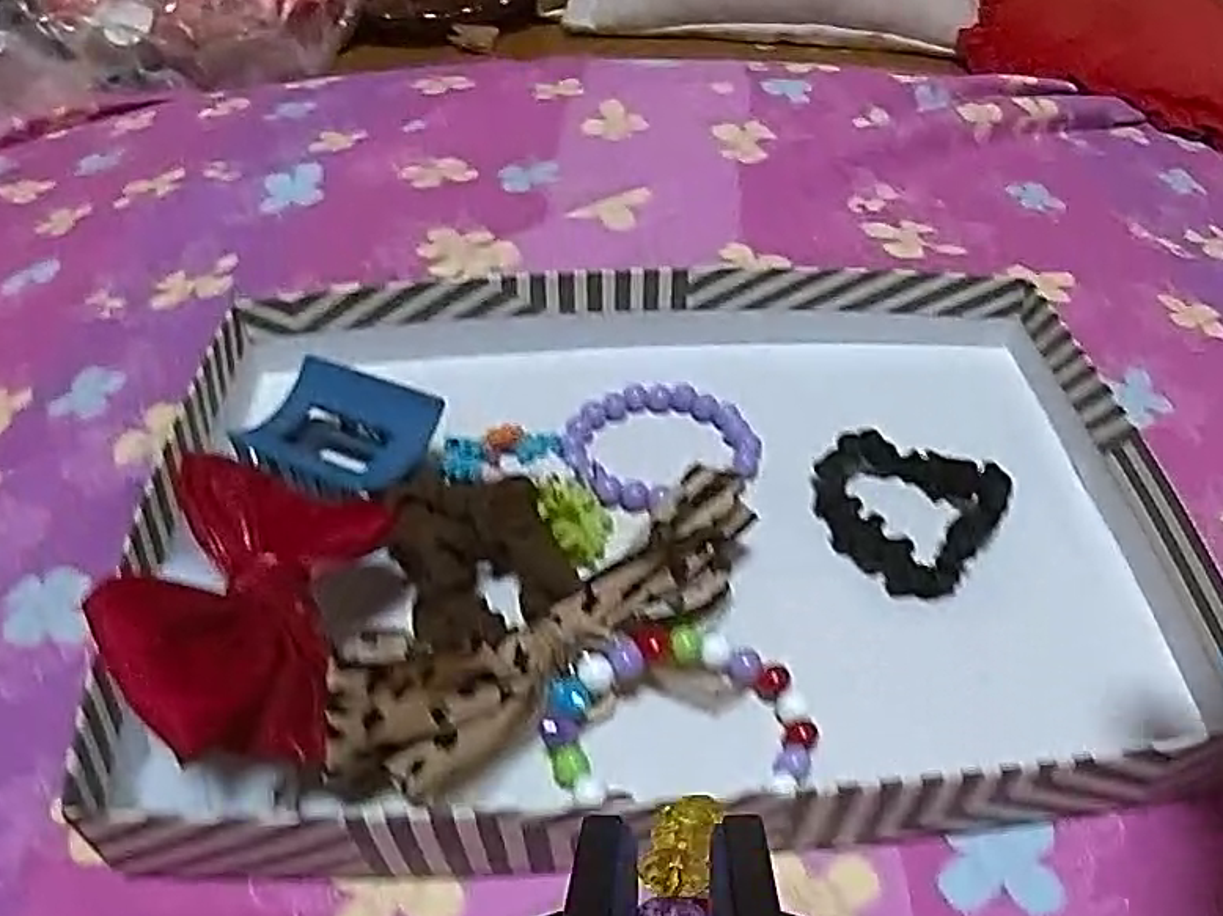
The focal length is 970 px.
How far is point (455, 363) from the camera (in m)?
0.372
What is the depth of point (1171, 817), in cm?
25.4
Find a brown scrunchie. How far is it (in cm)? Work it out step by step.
Pixel: (453, 530)
Edges: (407, 580), (540, 513)
Span in the image = √((540 − 407)² + (580 − 513)²) = 149 px
Real span ≈ 4.5 cm
Depth = focal length × real span / span in the image = 970 × 4.5 / 149 = 29.3 cm
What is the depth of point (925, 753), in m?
0.267
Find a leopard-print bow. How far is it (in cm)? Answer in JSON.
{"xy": [418, 721], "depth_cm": 22.8}
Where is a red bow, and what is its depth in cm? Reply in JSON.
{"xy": [225, 665], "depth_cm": 21.0}
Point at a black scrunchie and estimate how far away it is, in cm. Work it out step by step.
Pixel: (976, 487)
Edges: (813, 493), (986, 541)
Span in the image = √((986 − 813)² + (541 − 493)²) = 180 px
Real span ≈ 6.0 cm
Depth = focal length × real span / span in the image = 970 × 6.0 / 180 = 32.3 cm
